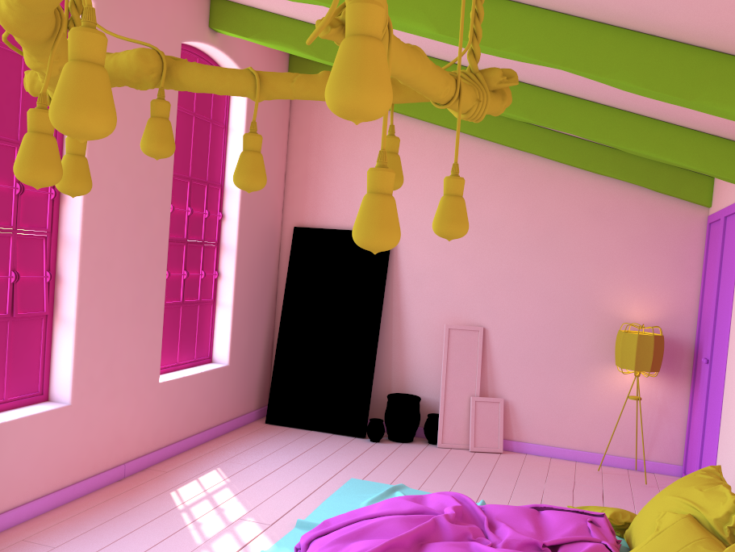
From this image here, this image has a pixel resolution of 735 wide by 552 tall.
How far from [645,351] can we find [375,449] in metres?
2.77

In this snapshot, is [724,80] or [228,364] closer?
[724,80]

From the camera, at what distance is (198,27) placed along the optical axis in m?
6.28

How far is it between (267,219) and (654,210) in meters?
4.03

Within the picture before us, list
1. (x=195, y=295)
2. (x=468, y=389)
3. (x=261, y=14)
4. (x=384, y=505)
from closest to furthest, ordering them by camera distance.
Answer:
(x=384, y=505)
(x=261, y=14)
(x=195, y=295)
(x=468, y=389)

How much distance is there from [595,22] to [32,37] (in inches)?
118

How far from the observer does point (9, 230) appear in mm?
4721

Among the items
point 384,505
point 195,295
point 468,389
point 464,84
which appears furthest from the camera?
point 468,389

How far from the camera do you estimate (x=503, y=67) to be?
5363mm

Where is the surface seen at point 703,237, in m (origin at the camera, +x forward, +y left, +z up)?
(6.93, -3.27, 0.37)

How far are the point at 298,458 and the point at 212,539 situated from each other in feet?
6.57

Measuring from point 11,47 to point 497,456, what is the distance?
250 inches

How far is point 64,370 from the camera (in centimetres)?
512

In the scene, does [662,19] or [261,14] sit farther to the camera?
[261,14]

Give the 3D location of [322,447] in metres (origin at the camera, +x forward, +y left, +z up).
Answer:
(7.07, 0.45, -1.70)

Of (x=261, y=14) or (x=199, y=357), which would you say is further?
(x=199, y=357)

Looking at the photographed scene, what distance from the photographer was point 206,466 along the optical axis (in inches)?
243

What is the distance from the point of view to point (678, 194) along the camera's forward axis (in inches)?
271

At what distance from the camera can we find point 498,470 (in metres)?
6.73

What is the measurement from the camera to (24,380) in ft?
16.3

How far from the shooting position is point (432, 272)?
7745 millimetres

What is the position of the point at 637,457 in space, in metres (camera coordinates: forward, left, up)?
(7.12, -2.71, -1.82)

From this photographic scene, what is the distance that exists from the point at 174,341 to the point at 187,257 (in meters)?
0.80
